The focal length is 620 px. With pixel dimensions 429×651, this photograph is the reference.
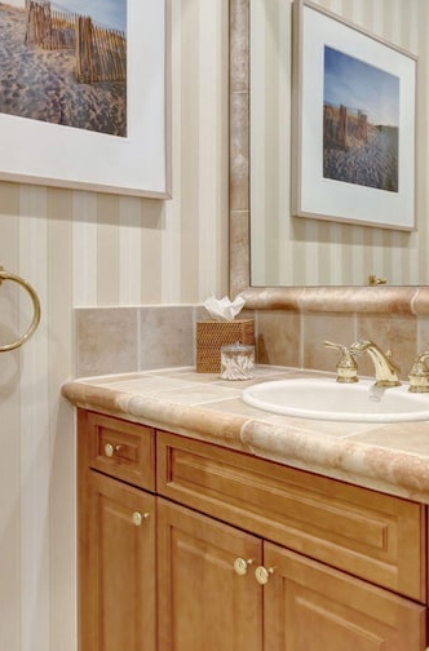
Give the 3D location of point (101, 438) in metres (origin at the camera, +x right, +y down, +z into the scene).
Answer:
(-0.26, 0.26, 1.46)

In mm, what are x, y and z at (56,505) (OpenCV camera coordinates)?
(-379, 438, 1528)

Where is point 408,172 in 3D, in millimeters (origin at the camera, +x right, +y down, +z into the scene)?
(462, -361, 1424)

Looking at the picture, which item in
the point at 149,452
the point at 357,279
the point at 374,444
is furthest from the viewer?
the point at 357,279

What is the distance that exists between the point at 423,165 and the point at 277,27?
2.22 feet

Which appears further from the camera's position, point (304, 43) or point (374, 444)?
point (304, 43)

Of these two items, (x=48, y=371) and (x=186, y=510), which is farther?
(x=48, y=371)

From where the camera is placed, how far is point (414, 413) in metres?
1.02

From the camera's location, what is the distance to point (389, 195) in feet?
4.85

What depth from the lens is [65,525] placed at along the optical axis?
154 centimetres

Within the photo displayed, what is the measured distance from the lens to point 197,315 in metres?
1.77

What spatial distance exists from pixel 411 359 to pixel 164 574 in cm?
71

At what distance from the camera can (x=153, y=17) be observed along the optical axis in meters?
1.66

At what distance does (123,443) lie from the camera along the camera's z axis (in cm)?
137

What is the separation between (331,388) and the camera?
137 centimetres

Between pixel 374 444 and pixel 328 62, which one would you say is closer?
pixel 374 444

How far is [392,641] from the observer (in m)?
0.80

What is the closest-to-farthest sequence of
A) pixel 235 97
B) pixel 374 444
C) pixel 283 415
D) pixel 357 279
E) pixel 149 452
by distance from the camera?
pixel 374 444
pixel 283 415
pixel 149 452
pixel 357 279
pixel 235 97

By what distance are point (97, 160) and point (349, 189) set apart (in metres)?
0.64

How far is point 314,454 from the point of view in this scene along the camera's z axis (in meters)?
0.87

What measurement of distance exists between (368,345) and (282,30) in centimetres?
99

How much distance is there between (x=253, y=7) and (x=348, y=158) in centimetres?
59

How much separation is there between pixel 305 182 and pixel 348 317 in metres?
0.42
